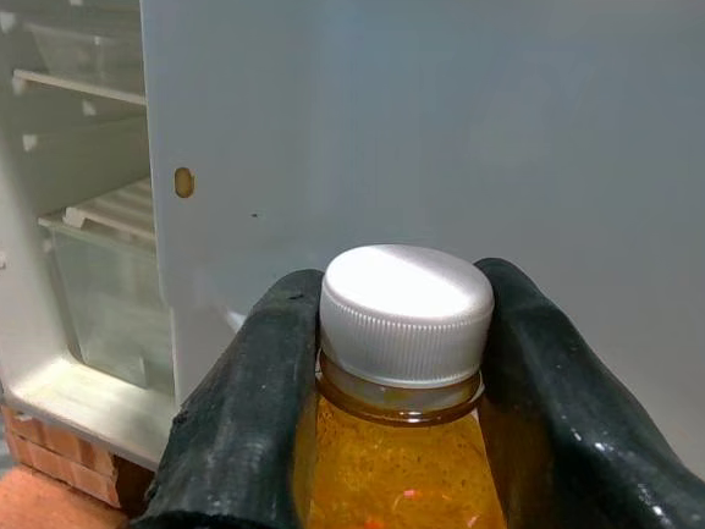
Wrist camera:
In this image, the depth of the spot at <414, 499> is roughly 8.4 cm.
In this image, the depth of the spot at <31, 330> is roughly 66.2 cm.
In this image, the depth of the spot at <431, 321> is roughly 7.0 cm.
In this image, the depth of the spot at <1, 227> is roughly 58.4 cm.
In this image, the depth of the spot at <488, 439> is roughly 8.0 cm.
